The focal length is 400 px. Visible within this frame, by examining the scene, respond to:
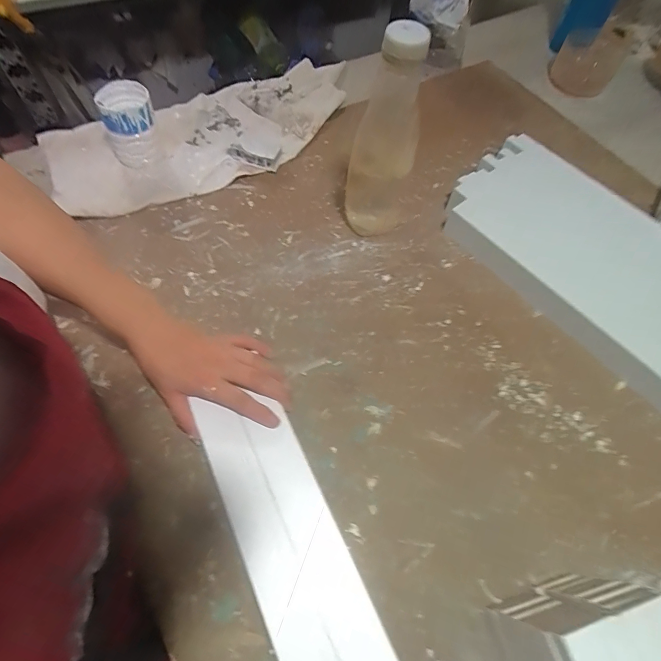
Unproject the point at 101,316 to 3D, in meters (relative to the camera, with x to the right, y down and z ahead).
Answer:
(-0.207, -0.013, 0.358)

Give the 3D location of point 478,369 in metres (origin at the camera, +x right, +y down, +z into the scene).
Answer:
(0.165, 0.044, 0.445)

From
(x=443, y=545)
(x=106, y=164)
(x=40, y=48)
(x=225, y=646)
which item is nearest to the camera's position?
(x=225, y=646)

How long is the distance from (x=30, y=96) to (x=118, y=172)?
2.475ft

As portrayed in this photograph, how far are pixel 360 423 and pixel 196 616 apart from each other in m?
0.213

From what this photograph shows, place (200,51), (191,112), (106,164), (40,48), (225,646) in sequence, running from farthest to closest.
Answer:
(200,51) > (40,48) > (191,112) > (106,164) > (225,646)

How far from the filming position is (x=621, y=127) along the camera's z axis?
0.672 meters

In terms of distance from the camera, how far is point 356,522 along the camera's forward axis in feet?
1.186

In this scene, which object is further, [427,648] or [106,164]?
[106,164]

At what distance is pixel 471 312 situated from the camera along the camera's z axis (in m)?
0.479

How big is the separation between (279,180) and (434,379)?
365mm

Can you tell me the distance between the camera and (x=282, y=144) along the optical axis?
609 millimetres

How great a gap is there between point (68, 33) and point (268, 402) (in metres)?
1.526

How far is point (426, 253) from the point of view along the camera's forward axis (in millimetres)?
521

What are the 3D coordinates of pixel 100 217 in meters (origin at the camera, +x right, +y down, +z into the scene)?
(-0.302, -0.149, 0.521)

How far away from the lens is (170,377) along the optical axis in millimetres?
372

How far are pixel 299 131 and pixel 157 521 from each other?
1.859ft

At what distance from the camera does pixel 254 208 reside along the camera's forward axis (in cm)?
55.0

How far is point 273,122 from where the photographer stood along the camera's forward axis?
641mm

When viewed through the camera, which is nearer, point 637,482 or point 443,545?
point 443,545

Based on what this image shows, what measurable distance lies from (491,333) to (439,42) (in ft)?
2.019

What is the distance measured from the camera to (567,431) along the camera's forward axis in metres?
0.416

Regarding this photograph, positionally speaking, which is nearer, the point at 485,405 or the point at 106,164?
the point at 485,405
